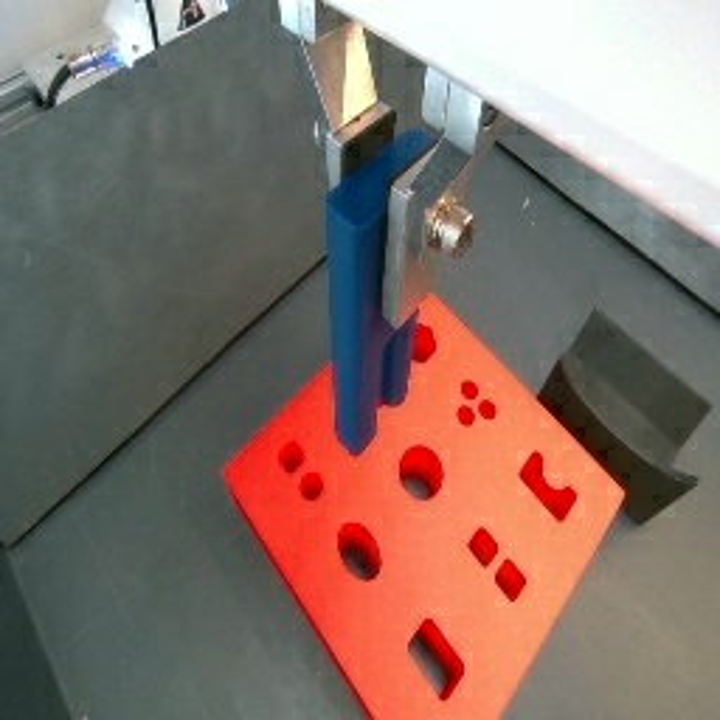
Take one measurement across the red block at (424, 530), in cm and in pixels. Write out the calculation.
Physical span ≈ 22.9 cm
Edge pixels: (319, 630), (547, 414)
Apparent span = √((547 - 319)² + (630 - 414)²) = 314 px
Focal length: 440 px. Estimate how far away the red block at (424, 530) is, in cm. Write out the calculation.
Depth = focal length · physical span / apparent span = 440 · 22.9 / 314 = 32.1 cm
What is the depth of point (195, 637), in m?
0.347
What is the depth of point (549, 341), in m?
0.468
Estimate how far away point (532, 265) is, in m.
0.512
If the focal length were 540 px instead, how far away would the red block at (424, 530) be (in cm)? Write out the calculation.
Depth = focal length · physical span / apparent span = 540 · 22.9 / 314 = 39.4 cm
